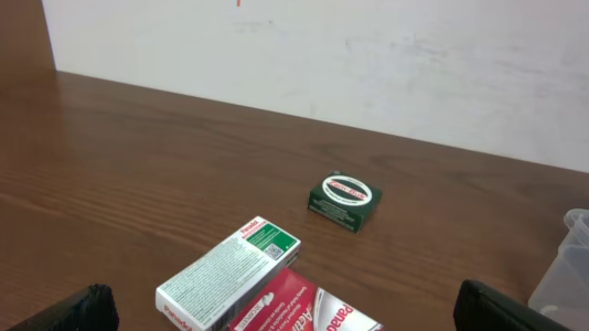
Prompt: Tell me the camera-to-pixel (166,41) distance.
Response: 600 mm

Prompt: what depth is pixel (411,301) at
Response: 313 mm

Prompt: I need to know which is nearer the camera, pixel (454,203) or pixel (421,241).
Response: pixel (421,241)

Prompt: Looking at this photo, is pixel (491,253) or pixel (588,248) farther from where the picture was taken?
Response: pixel (491,253)

